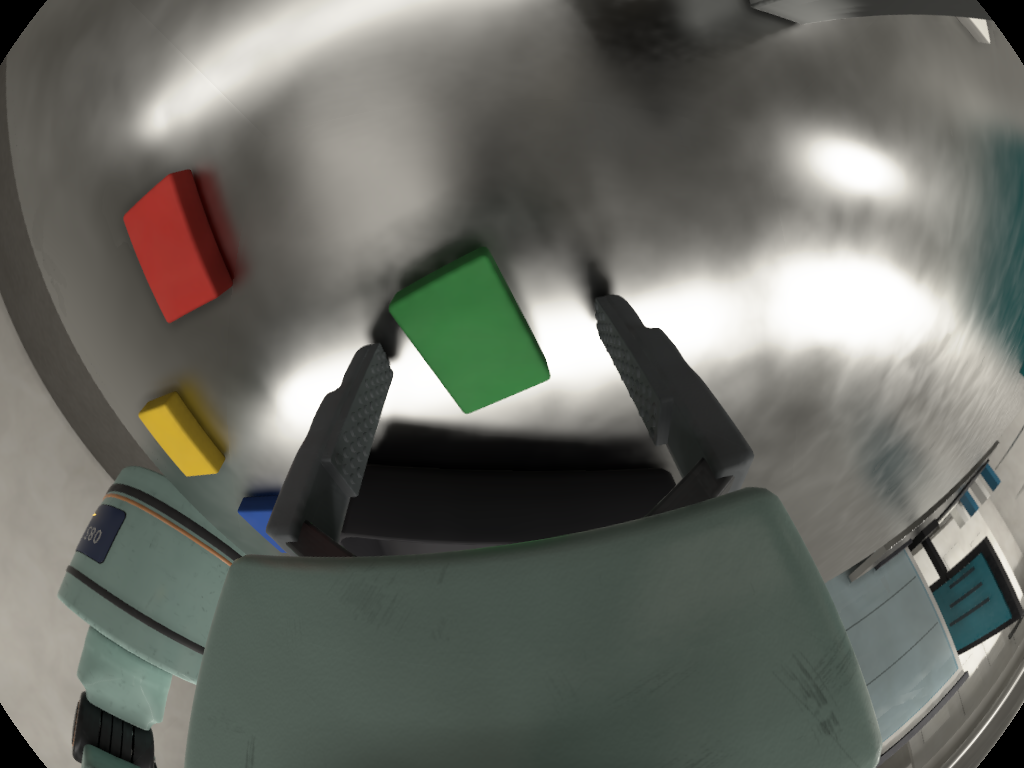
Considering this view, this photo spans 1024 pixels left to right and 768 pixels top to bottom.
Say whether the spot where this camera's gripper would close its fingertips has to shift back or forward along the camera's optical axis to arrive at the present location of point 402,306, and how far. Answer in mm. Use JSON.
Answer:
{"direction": "back", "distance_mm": 20}

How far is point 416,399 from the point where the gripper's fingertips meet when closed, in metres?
0.046

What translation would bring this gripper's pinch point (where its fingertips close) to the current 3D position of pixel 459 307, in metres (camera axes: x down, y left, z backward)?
(-0.007, 0.008, 0.018)

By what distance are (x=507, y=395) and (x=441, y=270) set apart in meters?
0.053

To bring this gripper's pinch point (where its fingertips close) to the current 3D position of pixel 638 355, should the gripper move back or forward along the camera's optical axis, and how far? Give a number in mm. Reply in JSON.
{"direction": "back", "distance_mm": 40}

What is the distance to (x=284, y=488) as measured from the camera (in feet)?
0.249

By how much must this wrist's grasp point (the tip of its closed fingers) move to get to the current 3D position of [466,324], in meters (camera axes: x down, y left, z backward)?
(-0.002, 0.007, 0.014)

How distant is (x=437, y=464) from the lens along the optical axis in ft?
0.590

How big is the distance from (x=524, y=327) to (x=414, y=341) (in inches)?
1.50

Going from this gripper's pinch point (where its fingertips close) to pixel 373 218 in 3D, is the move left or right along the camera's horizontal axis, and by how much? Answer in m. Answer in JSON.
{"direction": "left", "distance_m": 0.038}

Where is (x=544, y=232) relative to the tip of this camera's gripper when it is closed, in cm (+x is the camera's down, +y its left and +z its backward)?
(-3.4, -2.0, 1.7)

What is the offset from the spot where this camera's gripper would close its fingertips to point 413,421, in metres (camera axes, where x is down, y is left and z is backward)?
(0.035, 0.036, -0.028)

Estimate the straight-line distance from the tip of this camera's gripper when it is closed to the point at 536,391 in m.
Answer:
0.036

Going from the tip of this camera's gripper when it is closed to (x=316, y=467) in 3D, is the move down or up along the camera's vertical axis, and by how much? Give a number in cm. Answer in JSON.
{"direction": "down", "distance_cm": 3.9}

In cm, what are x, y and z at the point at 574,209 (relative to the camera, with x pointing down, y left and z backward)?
(-5.9, -2.1, -11.2)

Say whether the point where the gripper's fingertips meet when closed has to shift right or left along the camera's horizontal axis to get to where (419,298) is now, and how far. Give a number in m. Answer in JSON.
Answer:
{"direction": "left", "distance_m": 0.021}

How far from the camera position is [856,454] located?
0.750 ft

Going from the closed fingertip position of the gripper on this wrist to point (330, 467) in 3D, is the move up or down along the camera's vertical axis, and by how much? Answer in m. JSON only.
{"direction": "down", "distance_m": 0.039}

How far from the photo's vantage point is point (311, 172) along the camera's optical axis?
0.095 metres

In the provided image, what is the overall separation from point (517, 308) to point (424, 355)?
36 millimetres
